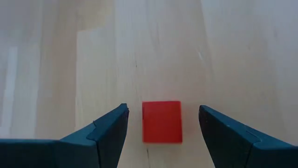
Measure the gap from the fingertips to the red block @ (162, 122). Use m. About 0.012m straight-line.
